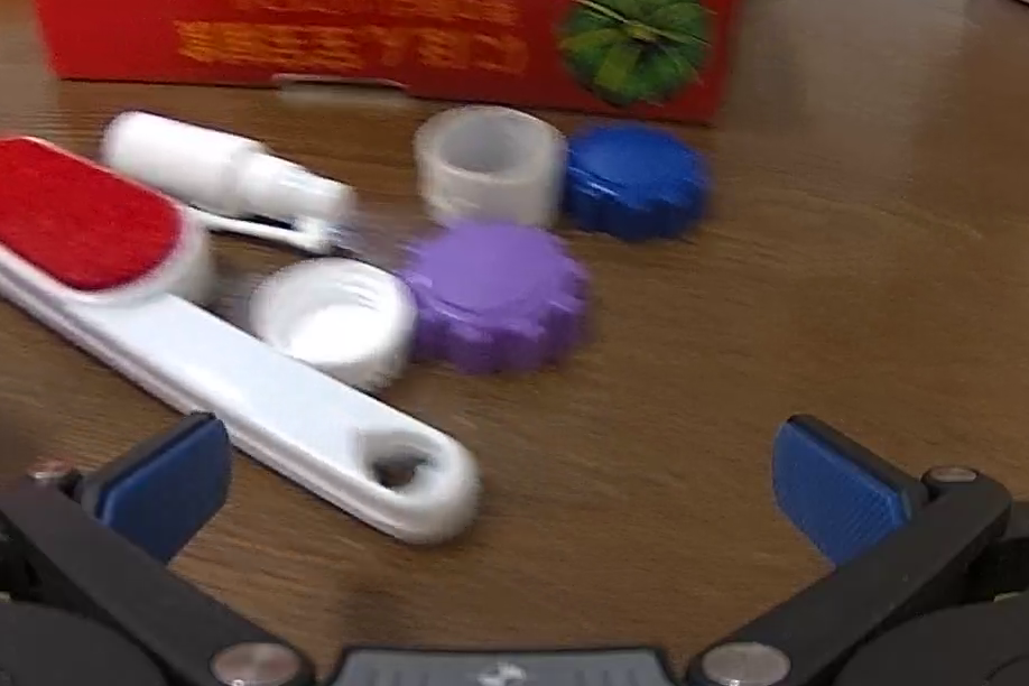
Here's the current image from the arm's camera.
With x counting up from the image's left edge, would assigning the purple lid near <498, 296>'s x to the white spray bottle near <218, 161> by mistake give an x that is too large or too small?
too large
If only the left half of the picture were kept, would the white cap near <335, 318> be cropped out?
no
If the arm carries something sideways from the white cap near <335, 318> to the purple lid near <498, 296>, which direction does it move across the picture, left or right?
right
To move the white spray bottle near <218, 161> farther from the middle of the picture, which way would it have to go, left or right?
left
